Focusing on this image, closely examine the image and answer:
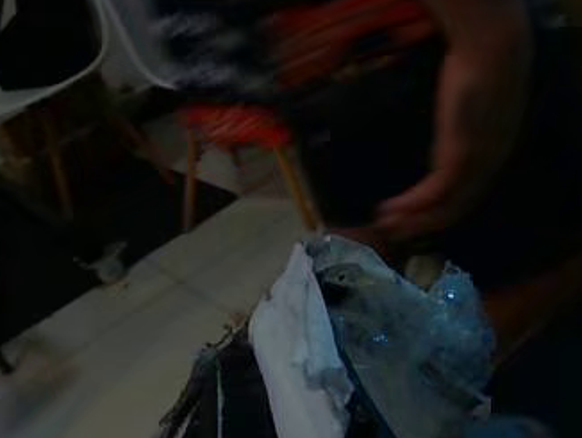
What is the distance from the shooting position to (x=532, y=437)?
1017 mm

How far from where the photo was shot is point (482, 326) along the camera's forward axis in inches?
5.29

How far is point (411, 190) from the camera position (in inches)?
21.21

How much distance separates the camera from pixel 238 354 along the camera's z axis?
9.4 cm

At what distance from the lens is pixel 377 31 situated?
51.1cm

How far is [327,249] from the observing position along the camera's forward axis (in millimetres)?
118

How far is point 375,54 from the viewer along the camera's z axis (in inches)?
20.35

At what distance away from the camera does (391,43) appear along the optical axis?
515 mm

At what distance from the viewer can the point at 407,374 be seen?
116 mm
